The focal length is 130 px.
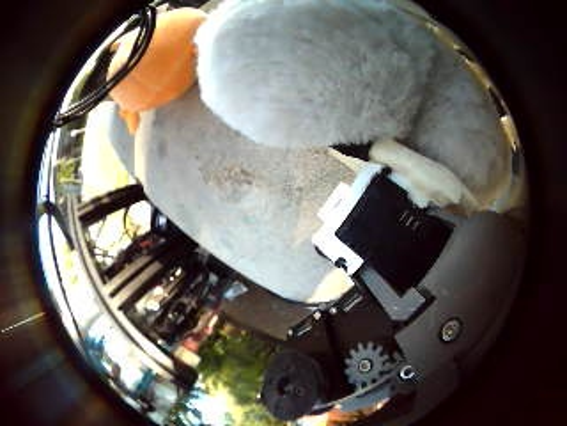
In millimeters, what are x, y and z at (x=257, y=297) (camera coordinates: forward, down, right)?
(995, 730, -210)

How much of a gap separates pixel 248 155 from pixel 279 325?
5.306 feet

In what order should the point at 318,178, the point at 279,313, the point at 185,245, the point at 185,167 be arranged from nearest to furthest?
1. the point at 318,178
2. the point at 185,167
3. the point at 185,245
4. the point at 279,313

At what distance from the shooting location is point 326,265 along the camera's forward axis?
145mm

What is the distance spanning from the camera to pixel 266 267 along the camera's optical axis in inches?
6.52

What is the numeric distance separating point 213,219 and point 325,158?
0.140 meters

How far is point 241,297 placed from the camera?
104.0cm

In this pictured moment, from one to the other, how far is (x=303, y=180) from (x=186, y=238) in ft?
0.995

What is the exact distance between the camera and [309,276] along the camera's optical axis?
0.157 meters

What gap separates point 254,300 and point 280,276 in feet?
3.731

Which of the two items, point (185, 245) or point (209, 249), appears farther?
point (185, 245)

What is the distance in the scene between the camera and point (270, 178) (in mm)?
121

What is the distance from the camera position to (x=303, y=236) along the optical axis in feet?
0.451

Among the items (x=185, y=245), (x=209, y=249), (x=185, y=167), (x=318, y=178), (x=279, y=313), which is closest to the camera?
(x=318, y=178)

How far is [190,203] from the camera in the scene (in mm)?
153

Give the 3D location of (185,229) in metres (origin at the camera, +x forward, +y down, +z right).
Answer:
(0.177, 0.031, -0.149)

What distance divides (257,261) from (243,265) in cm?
2.6

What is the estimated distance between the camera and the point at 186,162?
132 mm

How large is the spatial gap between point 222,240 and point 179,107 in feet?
0.576

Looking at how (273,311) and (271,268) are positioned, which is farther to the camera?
(273,311)

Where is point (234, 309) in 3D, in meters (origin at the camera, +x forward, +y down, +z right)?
(1.159, 1.044, -0.502)

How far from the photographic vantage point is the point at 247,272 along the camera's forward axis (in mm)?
180

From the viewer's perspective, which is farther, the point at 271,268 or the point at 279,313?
the point at 279,313
